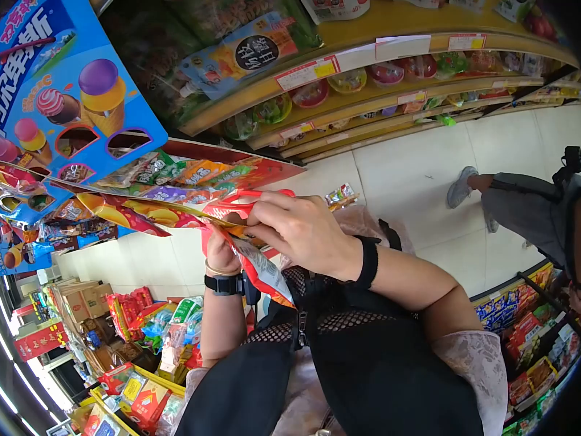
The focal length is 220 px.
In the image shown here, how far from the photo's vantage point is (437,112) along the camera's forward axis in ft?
2.233

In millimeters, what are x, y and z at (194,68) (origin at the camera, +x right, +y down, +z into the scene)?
(-125, -199, 228)

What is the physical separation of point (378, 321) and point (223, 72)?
0.356 m

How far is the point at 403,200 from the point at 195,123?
49.12 inches

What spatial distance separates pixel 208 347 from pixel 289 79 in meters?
0.462

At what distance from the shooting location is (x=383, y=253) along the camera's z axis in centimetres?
25.8

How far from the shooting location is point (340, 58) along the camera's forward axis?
24.6 centimetres

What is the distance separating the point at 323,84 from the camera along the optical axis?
0.421 meters

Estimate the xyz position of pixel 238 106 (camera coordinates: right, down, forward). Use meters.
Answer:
(-0.081, -0.181, 0.323)

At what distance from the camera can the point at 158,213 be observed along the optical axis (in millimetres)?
179

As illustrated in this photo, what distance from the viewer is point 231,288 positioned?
368 mm

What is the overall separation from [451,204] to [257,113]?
1.310 m

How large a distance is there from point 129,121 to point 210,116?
0.626 feet

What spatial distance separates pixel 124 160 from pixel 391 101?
591 mm

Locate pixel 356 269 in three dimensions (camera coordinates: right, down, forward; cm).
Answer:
(7.6, 5.9, 24.4)

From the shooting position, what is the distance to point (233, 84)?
0.267 meters

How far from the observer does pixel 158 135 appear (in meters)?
0.195

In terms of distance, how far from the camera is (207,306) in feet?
1.172
